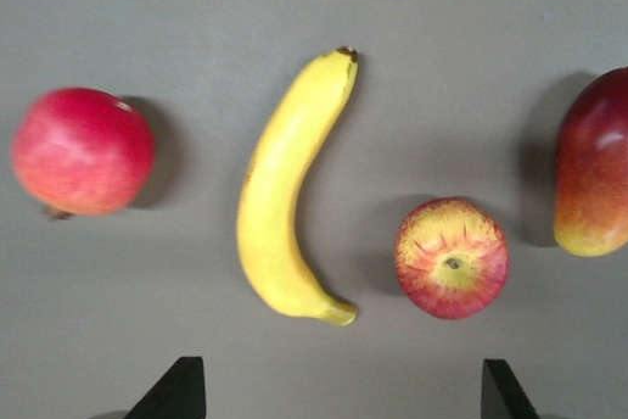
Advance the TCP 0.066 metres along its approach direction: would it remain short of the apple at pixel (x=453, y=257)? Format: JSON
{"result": true}

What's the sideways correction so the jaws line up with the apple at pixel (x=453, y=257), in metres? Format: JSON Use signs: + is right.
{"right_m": 0.059}

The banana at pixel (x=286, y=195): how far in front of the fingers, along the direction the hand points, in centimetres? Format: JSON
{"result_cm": 14.5}

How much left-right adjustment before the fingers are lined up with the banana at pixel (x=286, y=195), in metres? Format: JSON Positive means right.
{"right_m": -0.045}

